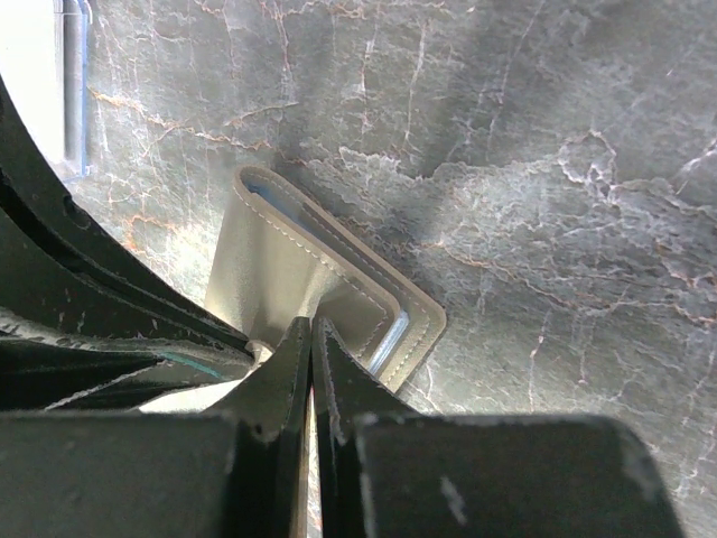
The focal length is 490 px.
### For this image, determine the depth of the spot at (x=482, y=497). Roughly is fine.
3 centimeters

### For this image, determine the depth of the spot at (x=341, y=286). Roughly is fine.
14 centimeters

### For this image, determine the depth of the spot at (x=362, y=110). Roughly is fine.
13 centimeters

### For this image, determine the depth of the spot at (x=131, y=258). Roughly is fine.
12 centimeters

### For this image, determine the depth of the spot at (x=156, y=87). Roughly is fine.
18 centimeters

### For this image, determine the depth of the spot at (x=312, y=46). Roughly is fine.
13 centimeters

